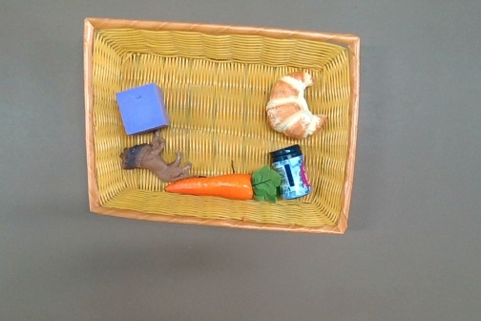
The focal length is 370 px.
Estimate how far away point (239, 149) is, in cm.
60.9
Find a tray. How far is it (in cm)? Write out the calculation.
Pixel: (217, 71)
Edges: (86, 117), (356, 134)
Span in pixels = √((356 − 86)² + (134 − 117)²) = 271 px
Actual span ≈ 39.8 cm
Distance = focal length × actual span / span in pixels = 370 × 39.8 / 271 = 54.3 cm
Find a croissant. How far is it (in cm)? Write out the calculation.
Pixel: (291, 118)
Edges: (282, 78), (304, 136)
Span in pixels = √((304 − 282)² + (136 − 78)²) = 62 px
Actual span ≈ 9.5 cm
Distance = focal length × actual span / span in pixels = 370 × 9.5 / 62 = 56.7 cm
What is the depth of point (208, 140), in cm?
60.9
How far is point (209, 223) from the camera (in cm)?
56.6
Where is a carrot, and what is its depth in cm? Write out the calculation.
Pixel: (230, 185)
Edges: (166, 186), (252, 186)
Span in pixels = 252 − 166 = 86 px
Actual span ≈ 14.0 cm
Distance = focal length × actual span / span in pixels = 370 × 14.0 / 86 = 60.2 cm
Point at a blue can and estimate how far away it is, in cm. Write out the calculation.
Pixel: (287, 160)
Edges: (283, 148), (298, 197)
Span in pixels = √((298 − 283)² + (197 − 148)²) = 51 px
Actual span ≈ 7.9 cm
Distance = focal length × actual span / span in pixels = 370 × 7.9 / 51 = 57.3 cm
